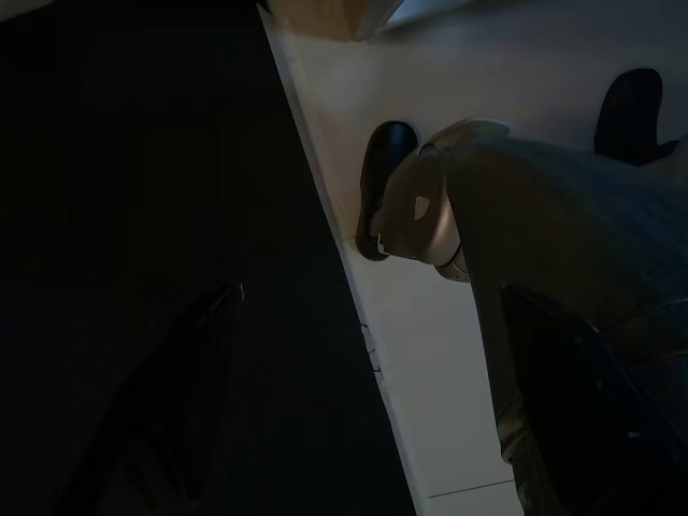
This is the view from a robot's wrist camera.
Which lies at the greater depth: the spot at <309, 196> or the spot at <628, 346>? The more distant is the spot at <309, 196>.
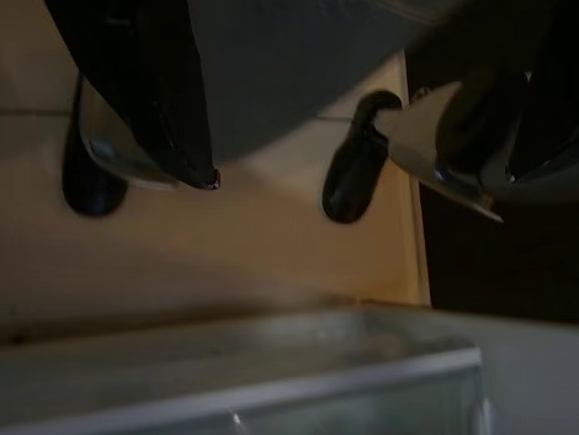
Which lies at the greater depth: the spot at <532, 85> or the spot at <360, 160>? The more distant is the spot at <360, 160>.
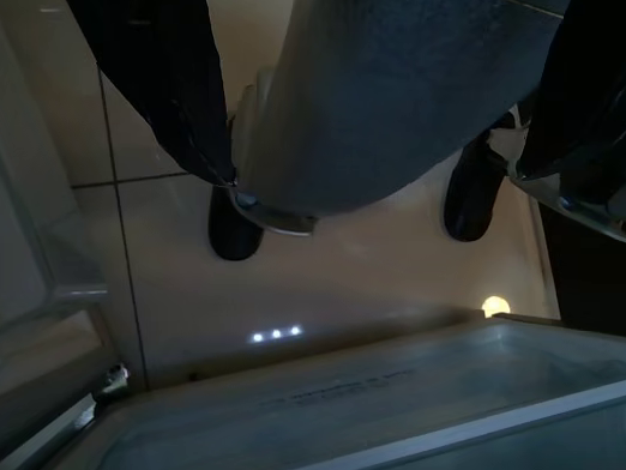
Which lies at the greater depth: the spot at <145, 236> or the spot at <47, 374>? The more distant is the spot at <145, 236>.
